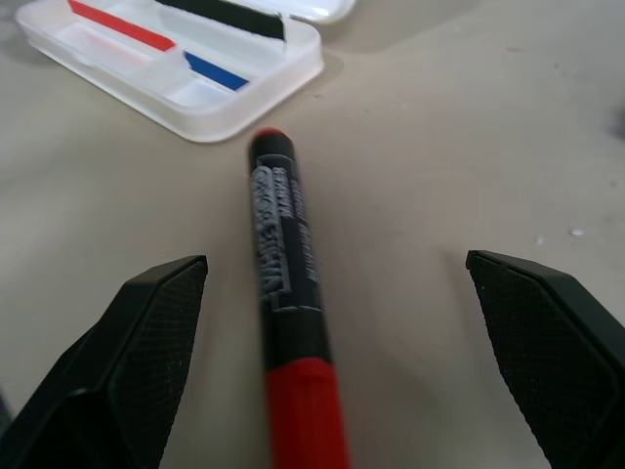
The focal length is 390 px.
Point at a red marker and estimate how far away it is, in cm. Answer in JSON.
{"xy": [300, 381], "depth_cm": 9.4}
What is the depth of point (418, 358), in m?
0.105
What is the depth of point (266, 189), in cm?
13.2
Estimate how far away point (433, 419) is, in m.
0.093
